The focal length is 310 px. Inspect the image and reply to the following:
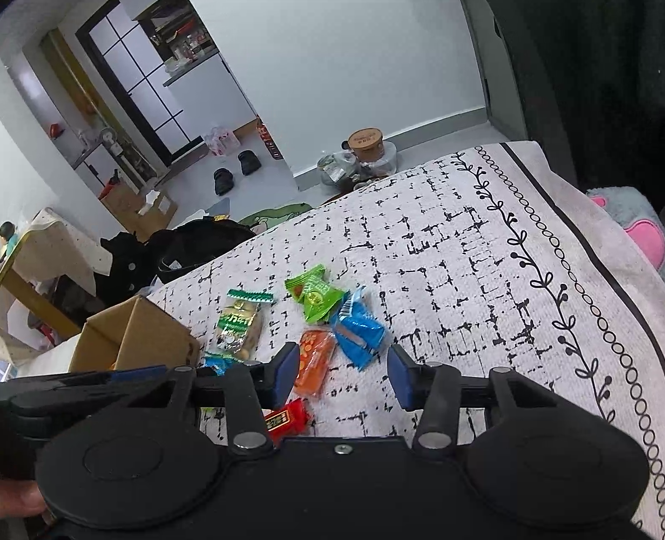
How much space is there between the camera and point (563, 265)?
0.635 feet

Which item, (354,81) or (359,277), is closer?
(359,277)

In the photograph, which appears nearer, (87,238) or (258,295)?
(258,295)

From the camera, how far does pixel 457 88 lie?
3.591ft

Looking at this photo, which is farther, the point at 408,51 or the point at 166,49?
the point at 166,49

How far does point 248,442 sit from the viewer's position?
55 mm

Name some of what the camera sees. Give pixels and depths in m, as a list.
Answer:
- orange packet (314, 362): 0.239 m

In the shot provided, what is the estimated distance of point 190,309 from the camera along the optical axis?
393mm

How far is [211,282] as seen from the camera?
1.298ft

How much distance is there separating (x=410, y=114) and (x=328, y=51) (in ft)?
1.439

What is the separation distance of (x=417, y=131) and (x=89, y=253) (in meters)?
1.398

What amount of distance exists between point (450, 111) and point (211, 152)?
6.664 feet

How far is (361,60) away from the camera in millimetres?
1009

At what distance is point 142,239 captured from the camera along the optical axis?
1674mm

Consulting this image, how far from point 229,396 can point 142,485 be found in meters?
0.038

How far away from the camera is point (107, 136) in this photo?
2.226 meters

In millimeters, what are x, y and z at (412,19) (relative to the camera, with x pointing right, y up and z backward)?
(288, 945, -878)

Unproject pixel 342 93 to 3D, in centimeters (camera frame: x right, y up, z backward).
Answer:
(3.3, 69.7, -110.9)
